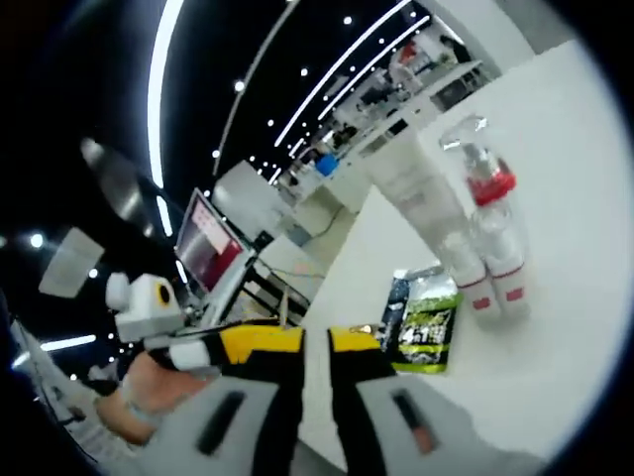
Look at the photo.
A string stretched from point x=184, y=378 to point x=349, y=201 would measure 3.03 m.
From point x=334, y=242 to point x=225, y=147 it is 3.01 m.
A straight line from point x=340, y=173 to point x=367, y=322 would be 2.68 m long.
